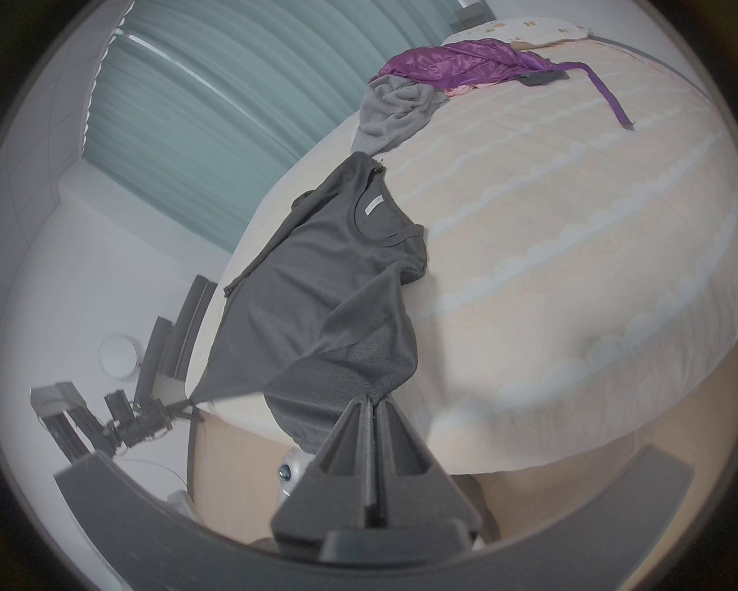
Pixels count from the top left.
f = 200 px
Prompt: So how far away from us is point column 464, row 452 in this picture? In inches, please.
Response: I'd estimate 3.8 inches.

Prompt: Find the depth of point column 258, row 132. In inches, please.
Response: 46.0 inches.

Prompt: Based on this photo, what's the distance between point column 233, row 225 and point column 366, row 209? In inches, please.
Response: I'd say 94.4 inches.

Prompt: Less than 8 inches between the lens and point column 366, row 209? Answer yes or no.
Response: No.

